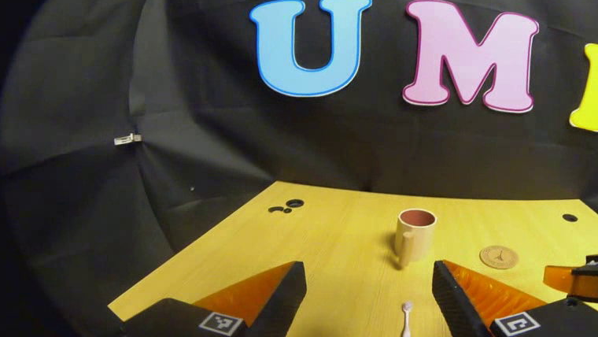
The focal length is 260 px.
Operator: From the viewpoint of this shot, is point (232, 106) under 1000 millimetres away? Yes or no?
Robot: Yes
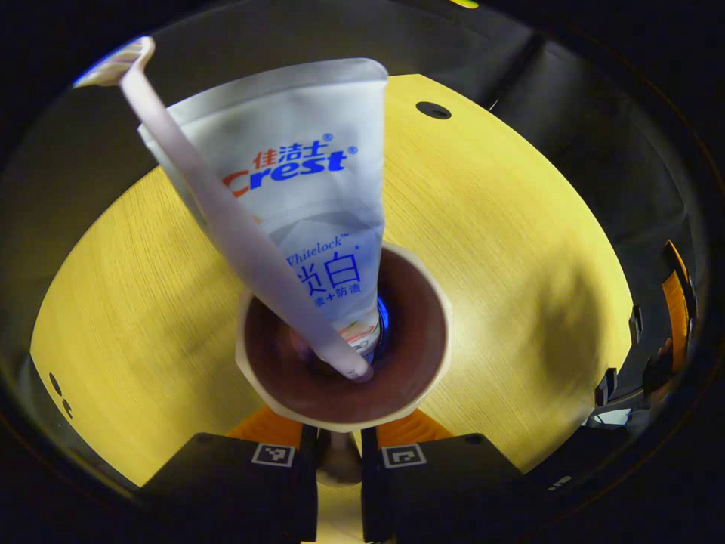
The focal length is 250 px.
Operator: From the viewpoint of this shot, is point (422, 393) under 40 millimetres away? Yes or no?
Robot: No
